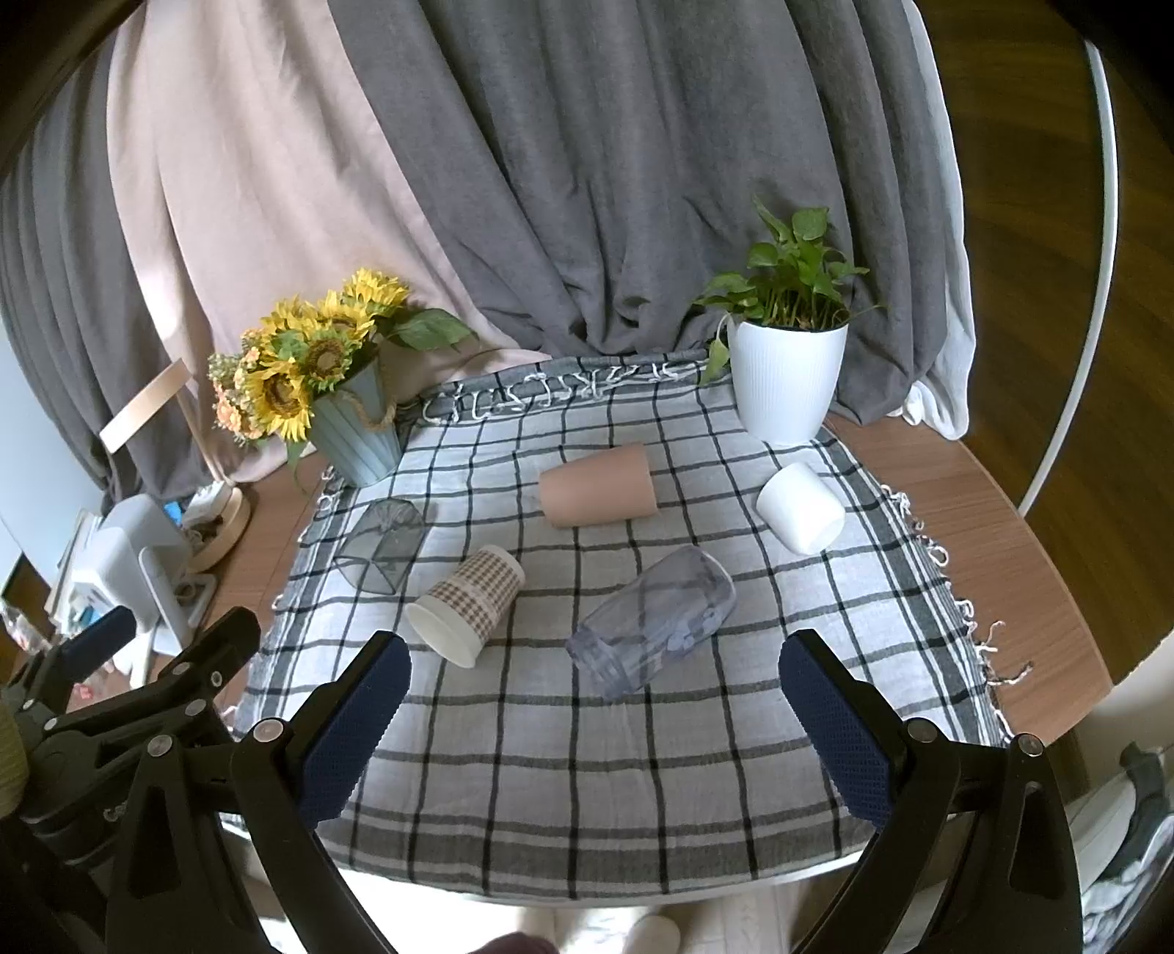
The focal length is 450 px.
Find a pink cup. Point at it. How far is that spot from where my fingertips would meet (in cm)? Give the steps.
Where the fingertips would meet: pixel (597, 628), depth ≈ 12.9 cm
Pink cup: pixel (599, 485), depth ≈ 42.4 cm
Forward = object depth − fingertip depth = 42.4 − 12.9 = 29.5 cm
Right of the fingertips ≈ 0.4 cm
Down from the fingertips ≈ -5.4 cm
Distance = √(forward² + right² + down²) = √(29.5² + 0.4² + (-5.4)²) = 30.0 cm
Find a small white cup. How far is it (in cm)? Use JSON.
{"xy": [800, 507], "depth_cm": 36.7}
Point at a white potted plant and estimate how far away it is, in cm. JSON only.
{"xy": [786, 382], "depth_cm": 44.4}
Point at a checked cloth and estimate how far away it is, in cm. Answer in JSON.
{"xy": [588, 749], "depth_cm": 29.8}
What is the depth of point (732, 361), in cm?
48.6
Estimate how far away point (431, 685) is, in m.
0.354
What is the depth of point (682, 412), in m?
0.591
